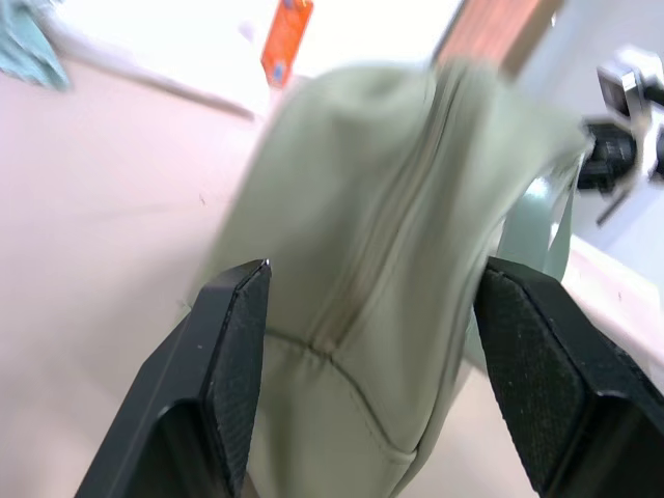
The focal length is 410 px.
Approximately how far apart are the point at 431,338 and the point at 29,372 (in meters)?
0.146

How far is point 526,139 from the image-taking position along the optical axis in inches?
4.10

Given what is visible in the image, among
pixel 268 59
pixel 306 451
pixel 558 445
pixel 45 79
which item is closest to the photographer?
pixel 558 445

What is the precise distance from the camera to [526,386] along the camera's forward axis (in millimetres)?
72

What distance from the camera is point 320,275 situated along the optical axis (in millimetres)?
119

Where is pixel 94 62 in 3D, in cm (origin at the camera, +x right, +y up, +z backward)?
(-24.9, 19.6, -42.3)

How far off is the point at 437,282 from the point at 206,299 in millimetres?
52

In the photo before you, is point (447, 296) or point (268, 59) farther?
point (268, 59)

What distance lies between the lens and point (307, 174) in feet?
0.389

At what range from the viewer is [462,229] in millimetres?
95

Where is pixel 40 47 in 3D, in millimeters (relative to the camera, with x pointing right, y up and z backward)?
(-257, 179, -356)

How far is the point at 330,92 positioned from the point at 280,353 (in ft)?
0.258

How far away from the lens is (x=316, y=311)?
12.1 centimetres

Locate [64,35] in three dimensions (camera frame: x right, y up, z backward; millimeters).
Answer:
(-264, 212, -399)

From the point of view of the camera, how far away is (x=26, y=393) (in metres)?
0.141

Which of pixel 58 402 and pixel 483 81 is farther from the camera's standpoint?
pixel 58 402

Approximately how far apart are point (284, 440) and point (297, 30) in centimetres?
66.1

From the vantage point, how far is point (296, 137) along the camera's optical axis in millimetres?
120

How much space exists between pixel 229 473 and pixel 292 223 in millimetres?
69

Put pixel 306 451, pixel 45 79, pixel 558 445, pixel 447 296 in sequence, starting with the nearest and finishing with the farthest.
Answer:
pixel 558 445, pixel 447 296, pixel 306 451, pixel 45 79

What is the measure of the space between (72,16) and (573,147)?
0.491m

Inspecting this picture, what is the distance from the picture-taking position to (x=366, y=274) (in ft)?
0.370

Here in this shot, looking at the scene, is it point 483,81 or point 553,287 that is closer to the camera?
point 553,287
